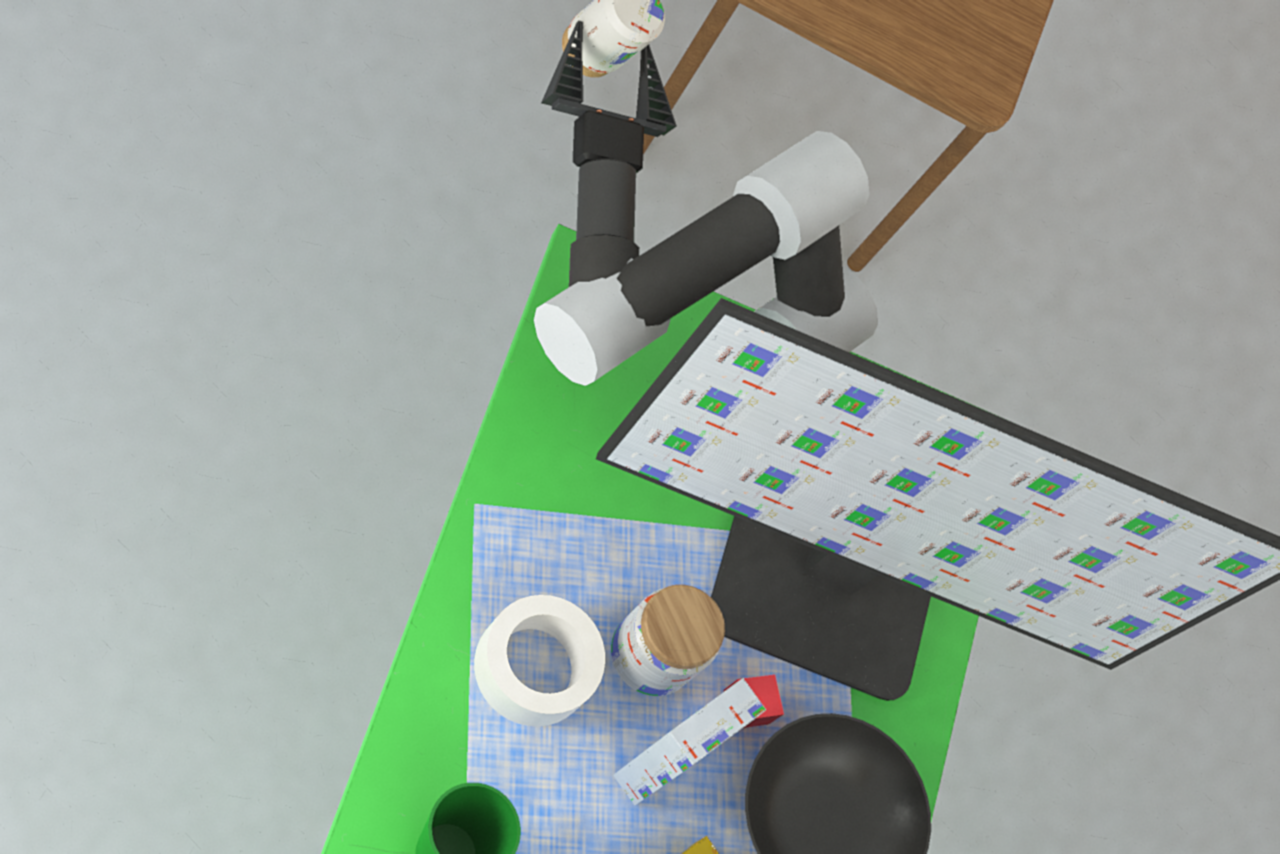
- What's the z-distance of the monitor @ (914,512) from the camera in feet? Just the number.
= 6.1
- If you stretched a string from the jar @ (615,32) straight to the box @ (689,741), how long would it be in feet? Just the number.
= 2.1
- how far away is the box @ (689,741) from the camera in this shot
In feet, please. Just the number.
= 5.9
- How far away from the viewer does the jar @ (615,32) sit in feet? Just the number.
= 6.3
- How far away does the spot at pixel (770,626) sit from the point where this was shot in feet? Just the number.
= 6.7
